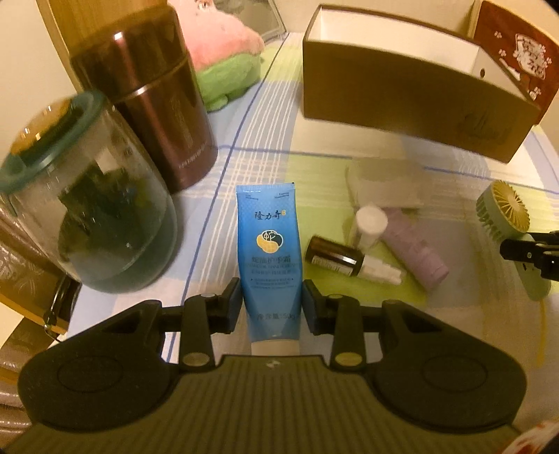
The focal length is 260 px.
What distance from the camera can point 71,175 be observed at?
0.116 m

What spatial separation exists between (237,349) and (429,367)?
17.2cm

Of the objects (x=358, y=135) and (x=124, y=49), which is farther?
(x=358, y=135)

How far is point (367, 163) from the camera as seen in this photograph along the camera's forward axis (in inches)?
11.40

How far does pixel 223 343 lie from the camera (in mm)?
196

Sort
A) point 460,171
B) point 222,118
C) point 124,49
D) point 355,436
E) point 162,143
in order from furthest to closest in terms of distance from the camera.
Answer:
point 222,118 > point 460,171 > point 162,143 > point 124,49 > point 355,436

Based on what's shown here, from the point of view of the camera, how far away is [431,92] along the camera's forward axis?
0.241 meters

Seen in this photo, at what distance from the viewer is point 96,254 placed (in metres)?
0.152

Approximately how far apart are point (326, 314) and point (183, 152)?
21.9cm

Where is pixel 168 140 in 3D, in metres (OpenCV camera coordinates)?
(-0.100, -0.078, 0.229)

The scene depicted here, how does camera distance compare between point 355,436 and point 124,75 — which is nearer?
point 355,436

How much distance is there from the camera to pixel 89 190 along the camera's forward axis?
0.423ft

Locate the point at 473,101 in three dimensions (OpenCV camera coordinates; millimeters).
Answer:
(248, -148, 224)

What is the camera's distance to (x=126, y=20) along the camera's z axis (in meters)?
0.133

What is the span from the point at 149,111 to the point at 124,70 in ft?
0.152

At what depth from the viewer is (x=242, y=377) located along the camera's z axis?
0.180 feet

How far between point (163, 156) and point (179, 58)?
0.099 m

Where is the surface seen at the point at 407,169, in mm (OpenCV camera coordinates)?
(163, -63, 281)

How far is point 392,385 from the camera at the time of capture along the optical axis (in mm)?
48

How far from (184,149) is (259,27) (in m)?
0.414

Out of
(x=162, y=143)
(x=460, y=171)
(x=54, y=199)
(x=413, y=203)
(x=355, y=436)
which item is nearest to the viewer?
(x=355, y=436)

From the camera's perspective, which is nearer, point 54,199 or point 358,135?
point 54,199

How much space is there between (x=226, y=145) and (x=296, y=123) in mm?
99
